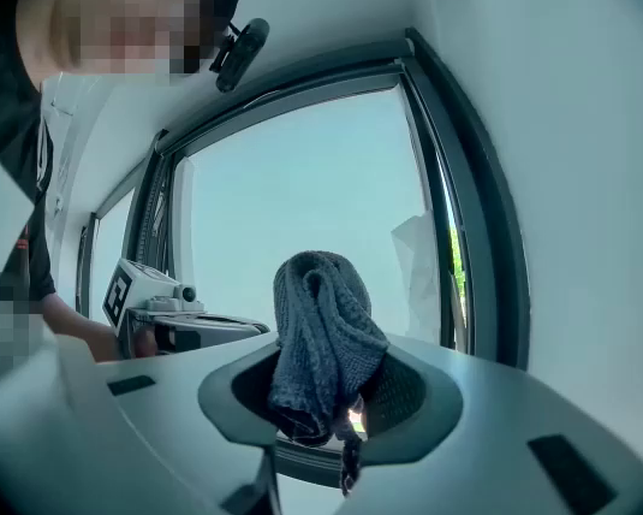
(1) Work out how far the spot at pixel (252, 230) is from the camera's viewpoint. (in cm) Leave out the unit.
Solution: 44.4
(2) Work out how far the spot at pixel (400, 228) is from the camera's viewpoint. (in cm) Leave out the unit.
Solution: 33.2
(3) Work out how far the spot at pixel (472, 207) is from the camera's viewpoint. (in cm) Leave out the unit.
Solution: 17.8
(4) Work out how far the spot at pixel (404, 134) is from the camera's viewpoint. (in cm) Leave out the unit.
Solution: 33.1
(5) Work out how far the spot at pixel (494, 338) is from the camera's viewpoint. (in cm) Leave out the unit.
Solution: 15.5
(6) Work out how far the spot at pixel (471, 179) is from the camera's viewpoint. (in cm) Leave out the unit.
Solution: 17.9
